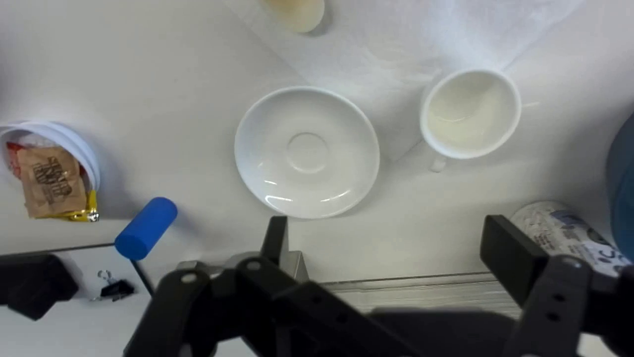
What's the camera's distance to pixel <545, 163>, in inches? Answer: around 12.1 in
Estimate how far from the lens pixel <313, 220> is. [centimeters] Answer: around 35.9 cm
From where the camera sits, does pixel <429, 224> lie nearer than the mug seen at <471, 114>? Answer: nope
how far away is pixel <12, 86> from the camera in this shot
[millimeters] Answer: around 314 mm
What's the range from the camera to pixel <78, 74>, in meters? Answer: around 0.303 m
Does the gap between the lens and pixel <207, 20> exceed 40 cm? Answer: nope
